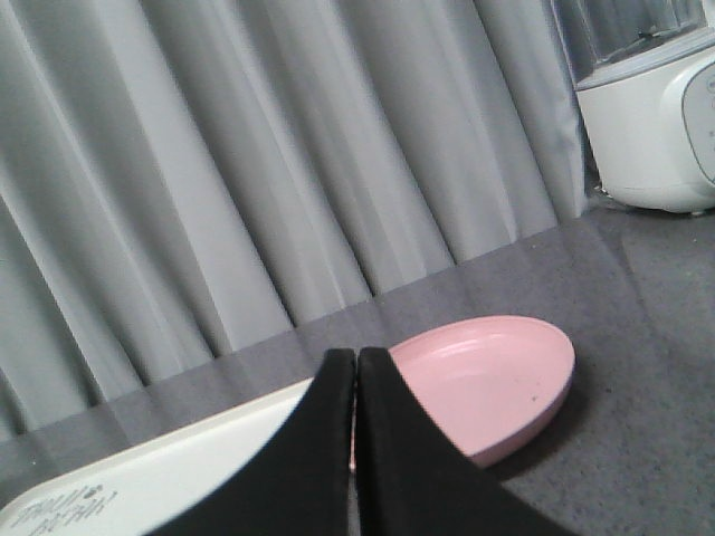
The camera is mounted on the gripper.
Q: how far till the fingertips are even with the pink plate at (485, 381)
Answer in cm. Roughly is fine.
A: about 27 cm
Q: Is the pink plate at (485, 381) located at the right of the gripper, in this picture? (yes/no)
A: yes
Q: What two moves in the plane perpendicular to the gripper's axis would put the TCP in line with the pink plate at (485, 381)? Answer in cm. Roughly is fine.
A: 10 cm to the right; 18 cm down
